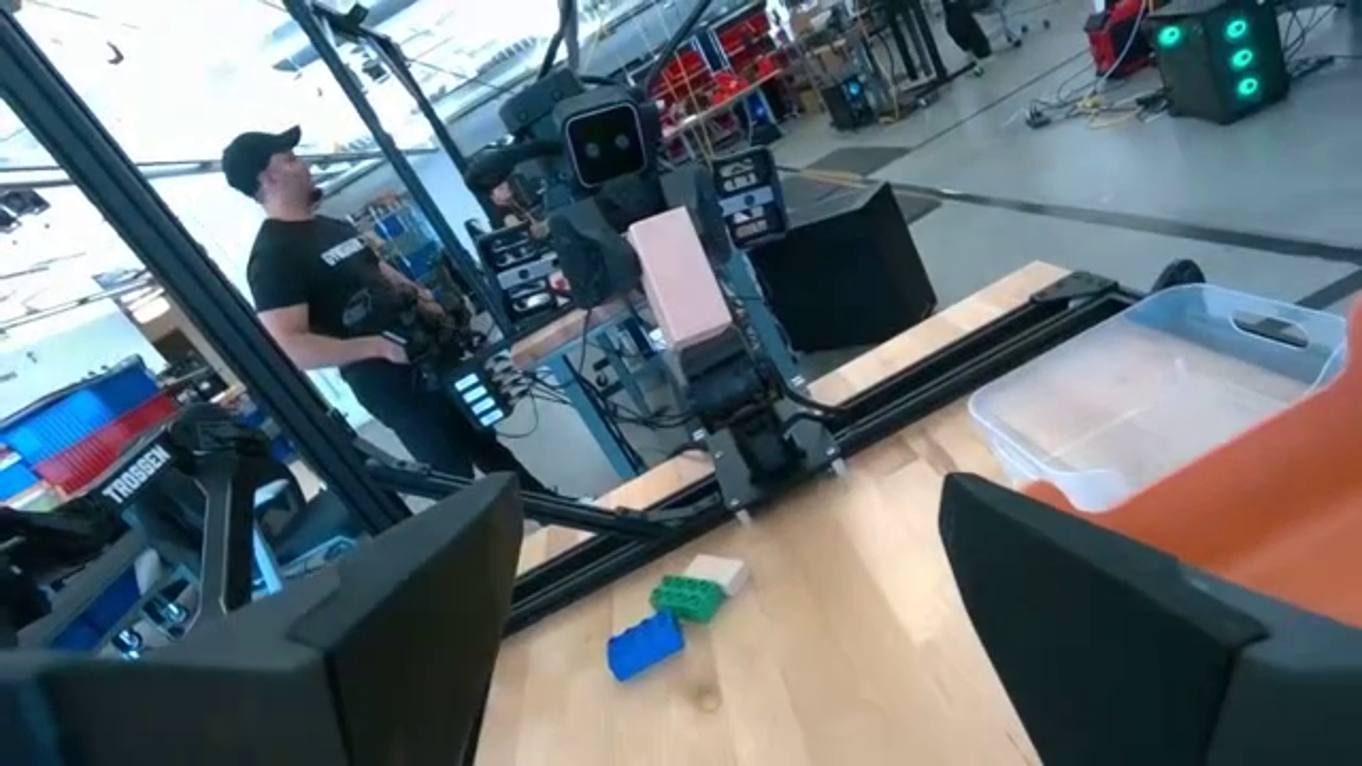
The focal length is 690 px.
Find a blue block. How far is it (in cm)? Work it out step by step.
Pixel: (650, 641)
Opposite edges: (610, 664), (679, 625)
Apparent size = √((679 − 610)² + (664 − 625)²) = 79 px
Actual size ≈ 6.6 cm
Depth = focal length × actual size ÷ apparent size = 690 × 6.6 ÷ 79 = 57.6 cm
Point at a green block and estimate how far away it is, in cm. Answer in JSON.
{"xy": [688, 596], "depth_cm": 59.8}
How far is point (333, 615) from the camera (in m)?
0.061
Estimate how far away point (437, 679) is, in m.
0.075
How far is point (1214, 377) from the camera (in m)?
0.518
